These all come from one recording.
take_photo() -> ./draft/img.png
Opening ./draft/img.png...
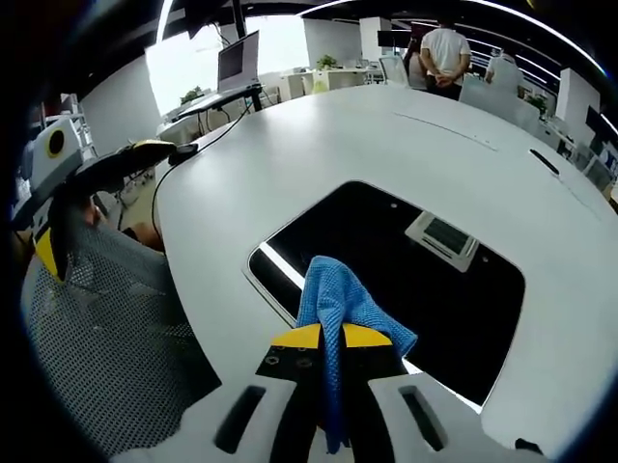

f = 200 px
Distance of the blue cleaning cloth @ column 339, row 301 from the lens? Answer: about 112 mm
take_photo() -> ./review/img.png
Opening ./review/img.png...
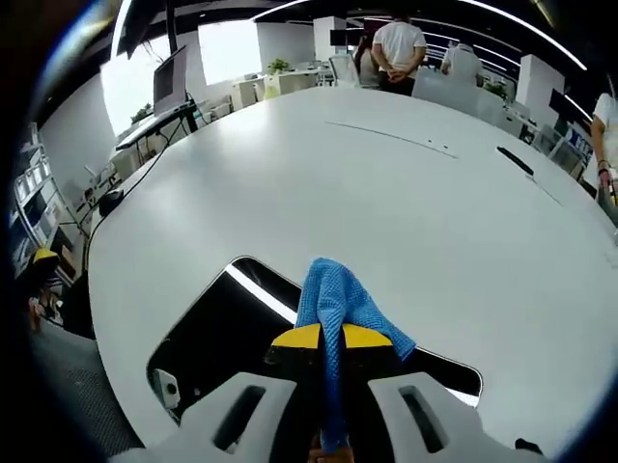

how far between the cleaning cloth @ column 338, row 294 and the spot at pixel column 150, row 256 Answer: about 226 mm
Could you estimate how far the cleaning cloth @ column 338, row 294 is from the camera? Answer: about 117 mm
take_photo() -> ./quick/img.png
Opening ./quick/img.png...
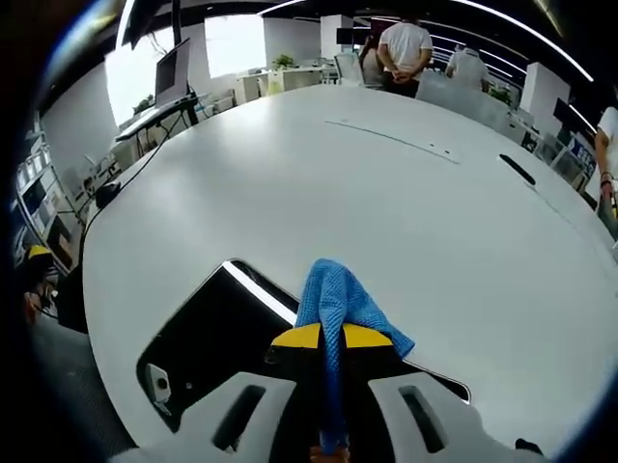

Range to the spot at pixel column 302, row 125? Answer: about 383 mm
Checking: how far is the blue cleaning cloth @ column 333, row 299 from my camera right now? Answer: about 114 mm
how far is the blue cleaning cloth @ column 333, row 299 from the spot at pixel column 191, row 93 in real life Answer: about 872 mm
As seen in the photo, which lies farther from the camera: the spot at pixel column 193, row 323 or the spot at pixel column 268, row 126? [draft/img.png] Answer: the spot at pixel column 268, row 126
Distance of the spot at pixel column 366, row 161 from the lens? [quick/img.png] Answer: about 271 mm
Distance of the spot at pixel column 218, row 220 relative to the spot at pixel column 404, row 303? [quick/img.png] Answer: about 197 mm
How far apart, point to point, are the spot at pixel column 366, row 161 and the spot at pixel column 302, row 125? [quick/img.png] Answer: about 196 mm
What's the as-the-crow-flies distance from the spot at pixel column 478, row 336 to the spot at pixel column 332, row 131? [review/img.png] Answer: about 393 mm
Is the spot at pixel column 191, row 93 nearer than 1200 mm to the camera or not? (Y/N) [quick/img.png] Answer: Y
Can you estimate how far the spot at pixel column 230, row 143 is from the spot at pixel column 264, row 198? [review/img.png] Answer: about 251 mm
